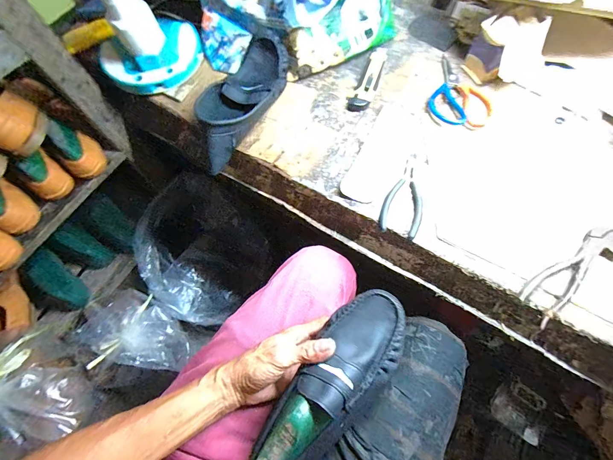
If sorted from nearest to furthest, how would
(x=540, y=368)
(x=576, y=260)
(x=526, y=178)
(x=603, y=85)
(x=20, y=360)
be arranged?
(x=576, y=260) < (x=526, y=178) < (x=603, y=85) < (x=20, y=360) < (x=540, y=368)

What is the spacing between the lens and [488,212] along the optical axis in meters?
0.450

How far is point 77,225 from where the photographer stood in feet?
2.692

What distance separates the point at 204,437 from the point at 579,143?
694 millimetres

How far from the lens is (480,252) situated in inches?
16.57

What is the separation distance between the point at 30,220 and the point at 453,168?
805 millimetres

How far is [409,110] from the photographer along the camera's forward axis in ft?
1.739

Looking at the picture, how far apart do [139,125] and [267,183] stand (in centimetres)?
35.5

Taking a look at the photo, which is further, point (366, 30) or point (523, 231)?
point (366, 30)

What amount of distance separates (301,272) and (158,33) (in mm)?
482

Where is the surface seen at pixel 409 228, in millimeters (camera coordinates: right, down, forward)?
(151, -2, 439)

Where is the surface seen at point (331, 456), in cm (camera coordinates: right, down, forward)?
(3.2, 29.2, 38.6)

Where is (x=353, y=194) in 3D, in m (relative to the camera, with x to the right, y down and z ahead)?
(0.072, -0.055, 0.463)

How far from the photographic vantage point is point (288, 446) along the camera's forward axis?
32.6cm

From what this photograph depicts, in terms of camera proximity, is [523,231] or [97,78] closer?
[523,231]

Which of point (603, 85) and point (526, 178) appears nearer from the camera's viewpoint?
point (526, 178)

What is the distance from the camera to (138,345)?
2.130 feet

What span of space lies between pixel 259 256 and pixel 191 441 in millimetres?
502

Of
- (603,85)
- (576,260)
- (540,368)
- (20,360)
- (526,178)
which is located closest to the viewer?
(576,260)

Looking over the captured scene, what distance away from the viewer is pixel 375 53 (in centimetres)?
57.4

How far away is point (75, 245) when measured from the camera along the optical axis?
2.773 ft

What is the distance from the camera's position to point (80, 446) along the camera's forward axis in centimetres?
30.1

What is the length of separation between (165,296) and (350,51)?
2.475 ft
